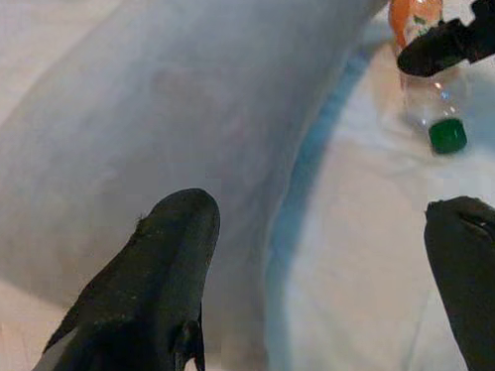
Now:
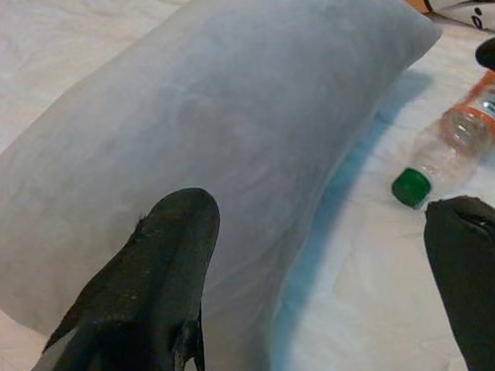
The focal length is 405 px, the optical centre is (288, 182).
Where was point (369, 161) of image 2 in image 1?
[345, 112]
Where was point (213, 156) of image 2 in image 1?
[189, 118]
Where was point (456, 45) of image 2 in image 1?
out of view
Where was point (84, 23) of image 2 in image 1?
[49, 11]
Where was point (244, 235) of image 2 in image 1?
[226, 187]
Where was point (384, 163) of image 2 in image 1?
[360, 111]
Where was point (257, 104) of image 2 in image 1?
[225, 65]
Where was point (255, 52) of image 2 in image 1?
[217, 16]
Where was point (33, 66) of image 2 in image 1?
[4, 61]
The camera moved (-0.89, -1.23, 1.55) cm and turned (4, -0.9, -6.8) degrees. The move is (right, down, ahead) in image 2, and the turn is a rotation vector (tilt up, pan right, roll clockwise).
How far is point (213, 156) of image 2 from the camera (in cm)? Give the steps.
Same point in image 1: (189, 118)
Lens distortion: small
Without the rotation = (189, 118) rotated by (-4, 0.9, 6.8) degrees = (203, 136)
Parallax in y = 136 - 156 = -20 px
Pixels from centre = 136 - 182 = -46 px
Depth = (focal length * move down - pixels from centre * move ahead) / parallax = (405 * (-1.23) - (-46) * 1.55) / (-20) = (-498.15 - (-71.3)) / (-20) = -426.85 / (-20) = 21.3 cm
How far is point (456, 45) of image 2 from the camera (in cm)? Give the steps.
Same point in image 1: out of view, so can't triangulate
Depth by eye ≈ 48.8 cm
